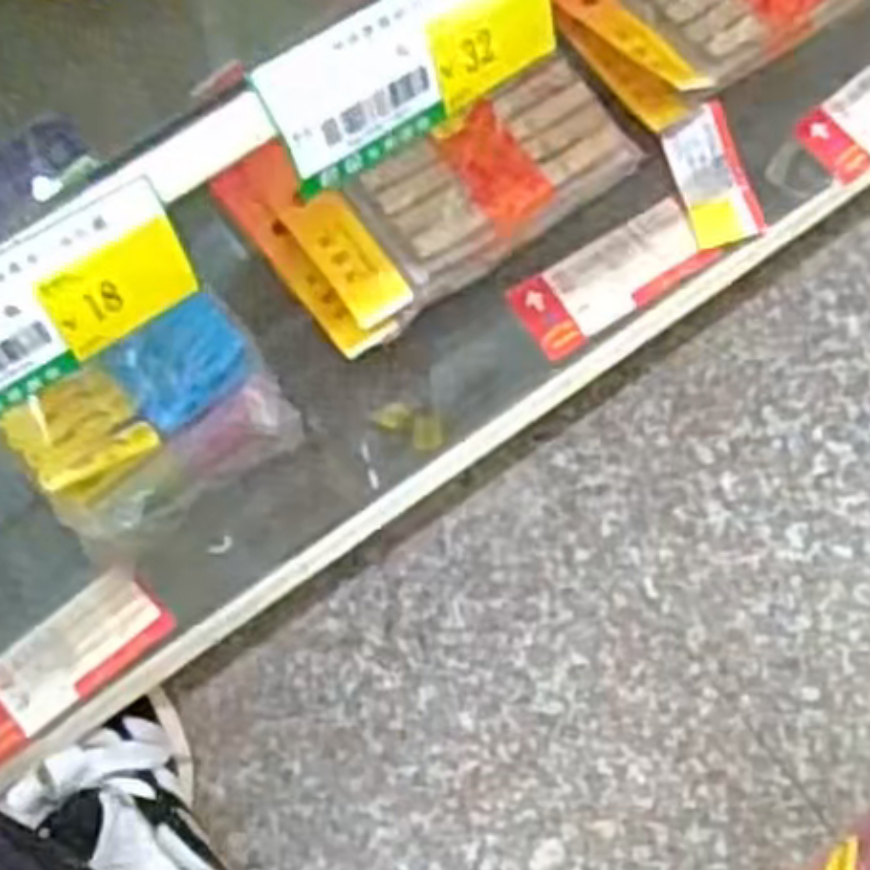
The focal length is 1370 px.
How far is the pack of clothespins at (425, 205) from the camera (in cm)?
65.2
